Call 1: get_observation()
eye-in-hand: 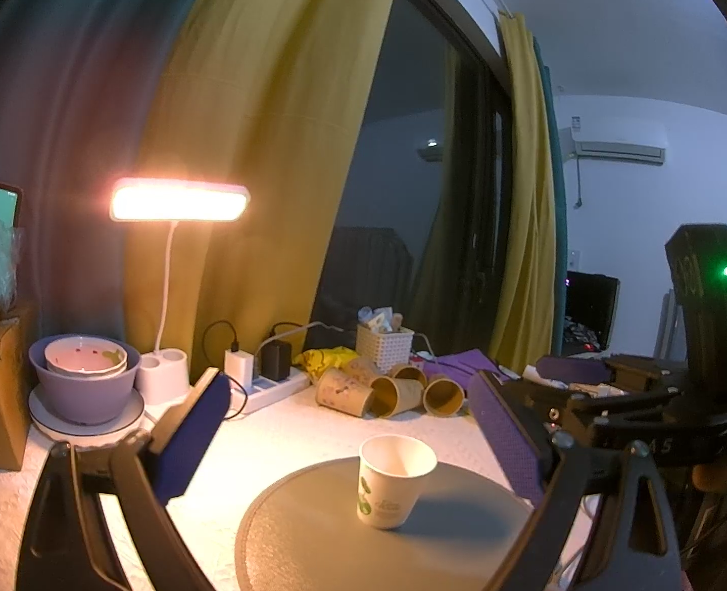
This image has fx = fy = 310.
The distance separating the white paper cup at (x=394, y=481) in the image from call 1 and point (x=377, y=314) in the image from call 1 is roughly 50.2 centimetres.
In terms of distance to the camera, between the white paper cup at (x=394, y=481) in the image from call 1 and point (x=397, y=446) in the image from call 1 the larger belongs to point (x=397, y=446) in the image from call 1.
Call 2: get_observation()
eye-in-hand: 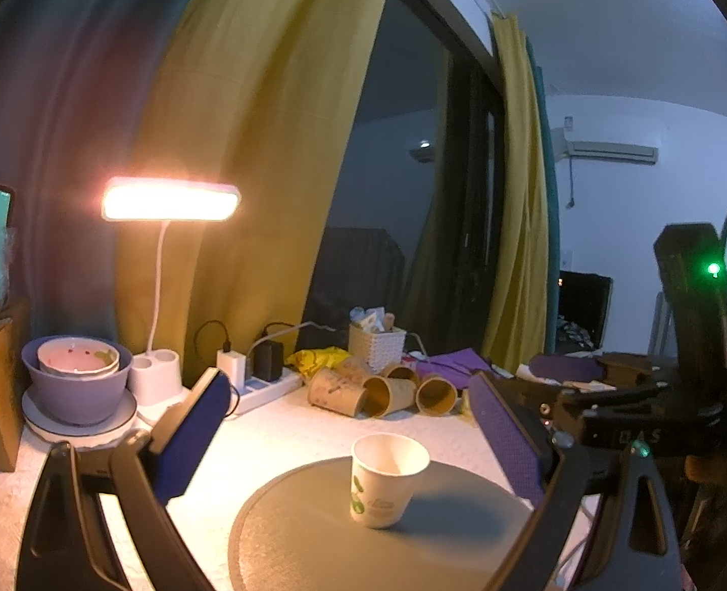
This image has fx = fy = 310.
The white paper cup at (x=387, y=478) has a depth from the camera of 23.6 centimetres.
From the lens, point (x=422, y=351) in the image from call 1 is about 83.3 centimetres away.
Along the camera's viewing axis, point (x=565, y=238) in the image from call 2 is 205.9 centimetres out.
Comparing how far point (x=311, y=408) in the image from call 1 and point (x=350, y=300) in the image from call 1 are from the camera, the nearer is point (x=311, y=408) in the image from call 1.
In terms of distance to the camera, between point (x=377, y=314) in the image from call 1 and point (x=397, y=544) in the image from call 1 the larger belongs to point (x=377, y=314) in the image from call 1.
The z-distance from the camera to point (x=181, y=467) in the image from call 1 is 6.9 centimetres.
